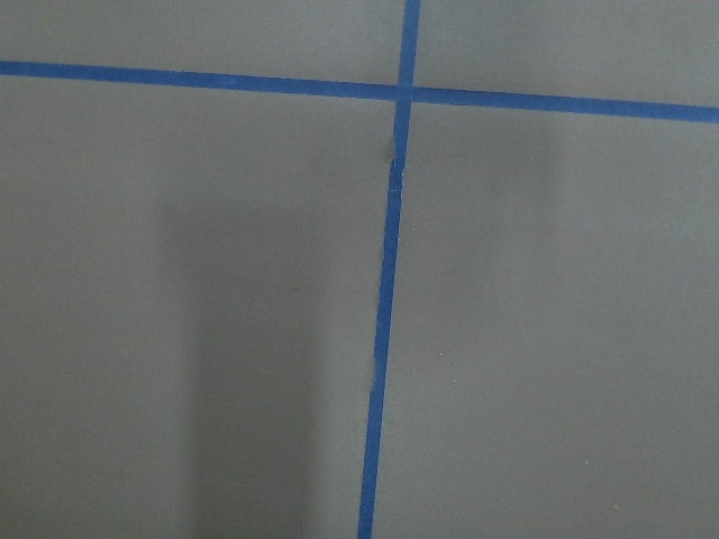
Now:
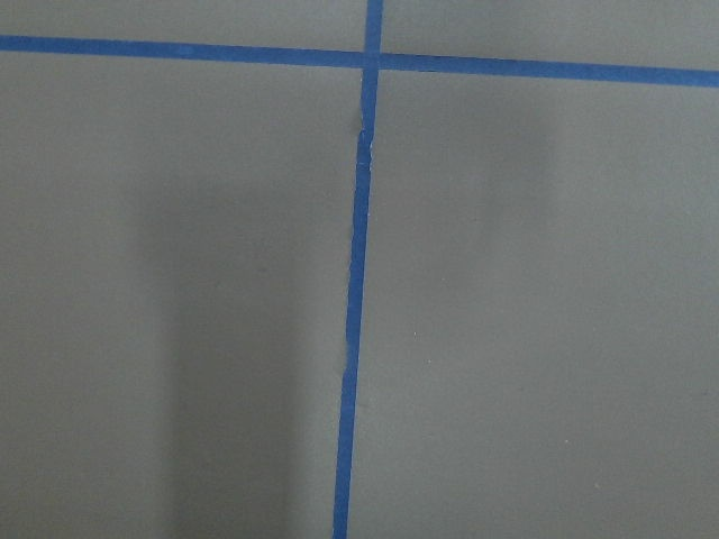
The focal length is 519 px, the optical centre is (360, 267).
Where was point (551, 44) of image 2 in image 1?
[576, 81]
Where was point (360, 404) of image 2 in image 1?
[386, 421]
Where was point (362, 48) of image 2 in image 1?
[396, 82]
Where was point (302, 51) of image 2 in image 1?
[339, 83]
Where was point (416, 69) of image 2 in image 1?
[446, 102]
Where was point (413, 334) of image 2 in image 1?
[439, 354]
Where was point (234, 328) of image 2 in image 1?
[267, 344]
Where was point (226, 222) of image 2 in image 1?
[262, 243]
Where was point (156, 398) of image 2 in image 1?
[190, 409]
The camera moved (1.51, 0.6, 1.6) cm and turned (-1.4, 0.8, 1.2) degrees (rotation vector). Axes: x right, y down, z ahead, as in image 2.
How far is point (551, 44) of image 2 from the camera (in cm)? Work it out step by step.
Same point in image 1: (576, 81)
Lens distortion: small
Corrected for the turn = (576, 81) rotated by (1.4, -0.8, -1.2) degrees = (565, 63)
Shift in y = 63 - 44 = 19 px
Pixels from centre = 63 - 267 = -204 px
Depth = (focal length * move down - pixels from centre * move ahead) / shift = (519 * 0.6 - (-204) * 1.6) / 19 = (311.4 - (-326.4)) / 19 = 637.8 / 19 = 33.6 cm
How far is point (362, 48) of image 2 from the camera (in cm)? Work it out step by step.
Same point in image 1: (396, 82)
Lens distortion: small
Corrected for the turn = (396, 82) rotated by (1.4, -0.8, -1.2) degrees = (385, 67)
Shift in x = 385 - 362 = 23 px
Pixels from centre = 385 - 360 = 25 px
Depth = (focal length * move right - pixels from centre * move ahead) / shift = (519 * 1.51 - 25 * 1.6) / 23 = (783.69 - 40) / 23 = 743.69 / 23 = 32.3 cm
